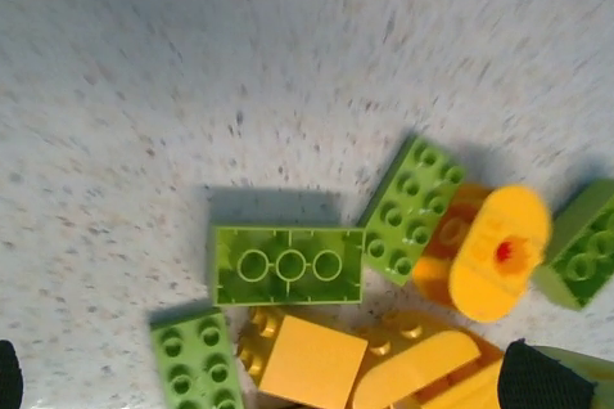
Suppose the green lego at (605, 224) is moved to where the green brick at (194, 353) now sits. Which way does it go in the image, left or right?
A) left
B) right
A
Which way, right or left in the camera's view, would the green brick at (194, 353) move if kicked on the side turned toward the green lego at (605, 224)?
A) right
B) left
B
